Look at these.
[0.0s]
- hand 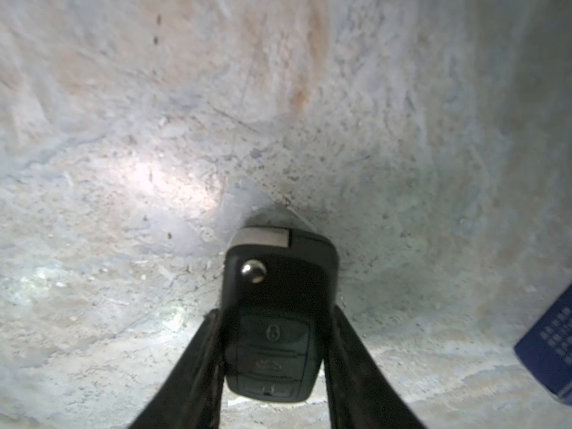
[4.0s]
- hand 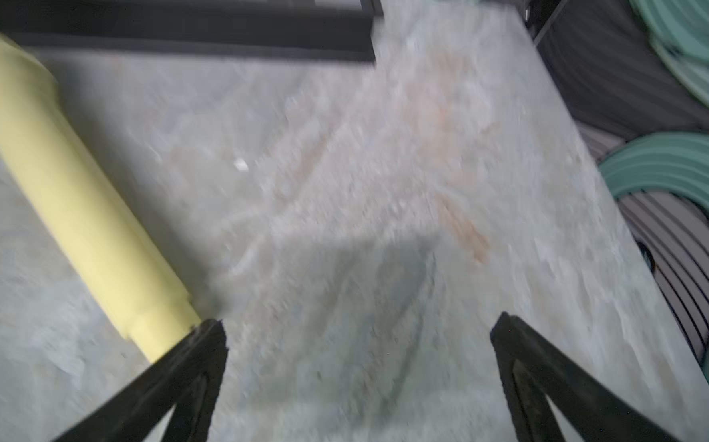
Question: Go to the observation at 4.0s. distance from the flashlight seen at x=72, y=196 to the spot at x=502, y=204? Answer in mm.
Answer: The distance is about 306 millimetres.

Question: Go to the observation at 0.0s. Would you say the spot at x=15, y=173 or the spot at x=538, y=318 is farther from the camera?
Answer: The spot at x=538, y=318 is further away.

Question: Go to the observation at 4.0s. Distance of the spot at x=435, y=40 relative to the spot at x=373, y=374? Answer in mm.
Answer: It's about 355 millimetres.

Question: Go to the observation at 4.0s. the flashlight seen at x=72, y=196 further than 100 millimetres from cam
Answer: Yes.

